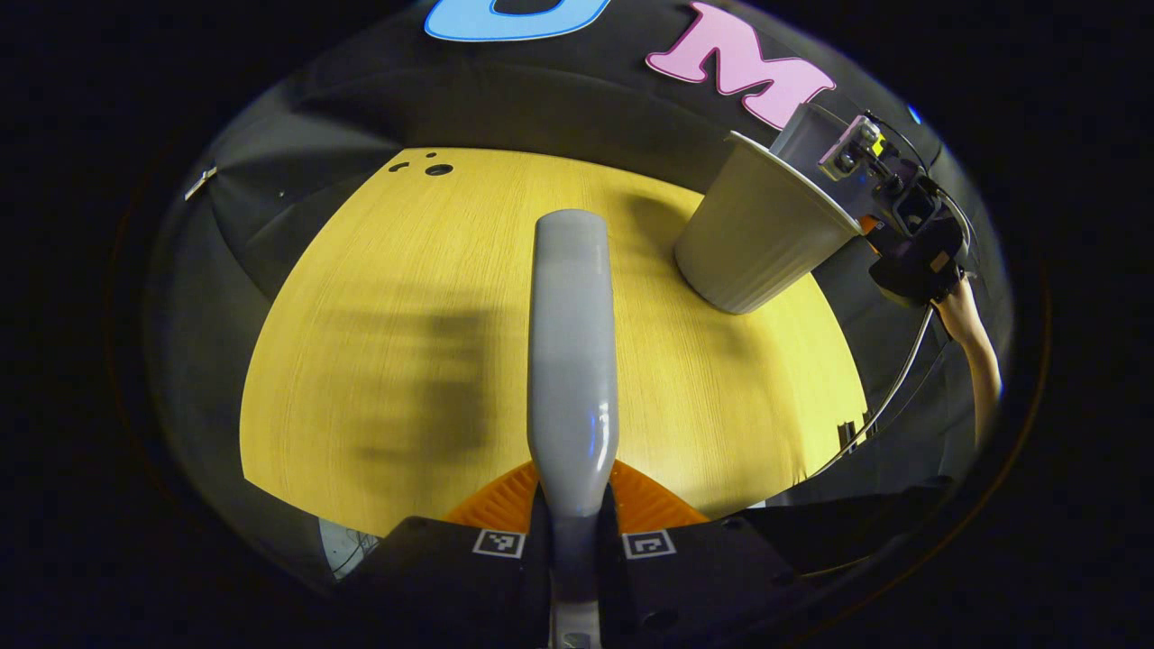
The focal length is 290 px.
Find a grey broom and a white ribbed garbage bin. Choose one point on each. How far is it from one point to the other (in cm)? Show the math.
Grey broom: pixel (572, 351), depth ~ 10.8 cm
White ribbed garbage bin: pixel (757, 243), depth ~ 27.5 cm
Offset across the image ~ 24.8 cm
Depth offset = 27.5 - 10.8 = 16.7 cm
Total distance = sqrt(offset across the image**2 + depth offset**2) = sqrt(24.8**2 + 16.7**2) = 29.9 cm
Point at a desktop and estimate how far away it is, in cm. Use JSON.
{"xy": [406, 297], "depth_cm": 27.6}
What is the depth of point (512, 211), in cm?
39.2
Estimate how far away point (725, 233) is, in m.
0.305
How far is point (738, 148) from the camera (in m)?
0.242
